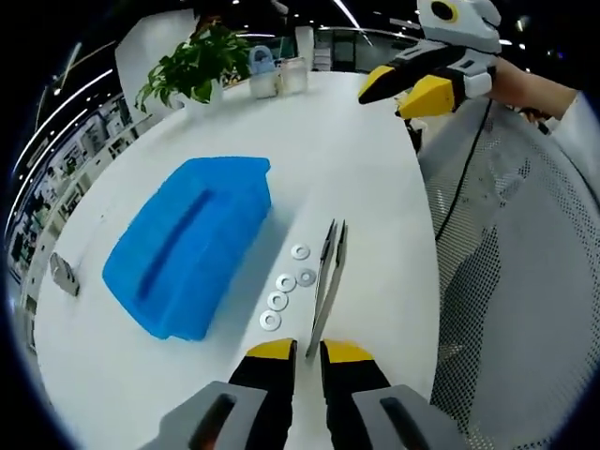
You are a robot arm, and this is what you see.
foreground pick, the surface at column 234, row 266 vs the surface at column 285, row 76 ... The surface at column 234, row 266
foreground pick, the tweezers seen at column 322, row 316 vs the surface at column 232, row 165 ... The tweezers seen at column 322, row 316
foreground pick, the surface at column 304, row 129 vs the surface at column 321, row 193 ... The surface at column 321, row 193
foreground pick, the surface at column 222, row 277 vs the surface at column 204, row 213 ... The surface at column 222, row 277
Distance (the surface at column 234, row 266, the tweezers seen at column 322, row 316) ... 82 millimetres
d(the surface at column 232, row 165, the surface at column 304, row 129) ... 199 millimetres
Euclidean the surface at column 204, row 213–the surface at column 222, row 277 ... 102 millimetres
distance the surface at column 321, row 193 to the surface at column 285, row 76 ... 533 millimetres
